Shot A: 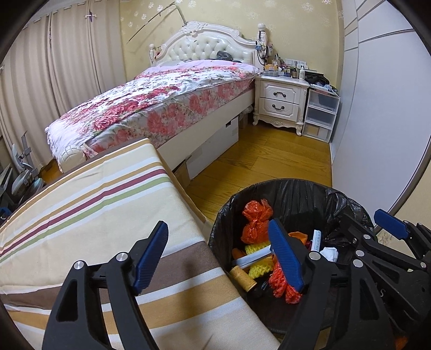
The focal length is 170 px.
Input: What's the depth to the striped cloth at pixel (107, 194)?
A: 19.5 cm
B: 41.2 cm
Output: A
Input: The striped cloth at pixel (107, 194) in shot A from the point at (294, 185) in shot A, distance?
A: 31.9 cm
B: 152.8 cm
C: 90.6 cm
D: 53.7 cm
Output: A
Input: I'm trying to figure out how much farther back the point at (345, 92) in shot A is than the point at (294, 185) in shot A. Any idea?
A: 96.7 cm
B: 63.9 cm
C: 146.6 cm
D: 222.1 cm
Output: B
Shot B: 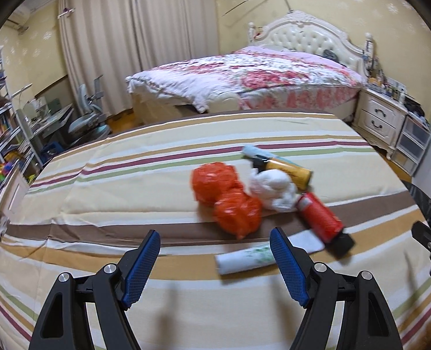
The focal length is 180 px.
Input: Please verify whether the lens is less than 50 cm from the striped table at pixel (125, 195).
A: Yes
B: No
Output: A
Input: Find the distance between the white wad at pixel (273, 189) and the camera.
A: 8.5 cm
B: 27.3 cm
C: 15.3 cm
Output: C
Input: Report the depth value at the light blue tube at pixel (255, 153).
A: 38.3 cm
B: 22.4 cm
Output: B
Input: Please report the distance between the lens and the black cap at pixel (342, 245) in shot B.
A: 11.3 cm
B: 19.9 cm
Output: A
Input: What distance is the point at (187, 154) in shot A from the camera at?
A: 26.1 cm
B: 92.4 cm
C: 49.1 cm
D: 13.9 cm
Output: B
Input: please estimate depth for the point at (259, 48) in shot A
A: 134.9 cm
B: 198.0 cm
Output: A
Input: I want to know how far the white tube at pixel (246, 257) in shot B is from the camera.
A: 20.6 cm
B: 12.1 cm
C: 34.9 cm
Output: B
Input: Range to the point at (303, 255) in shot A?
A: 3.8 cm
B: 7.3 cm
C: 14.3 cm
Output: B
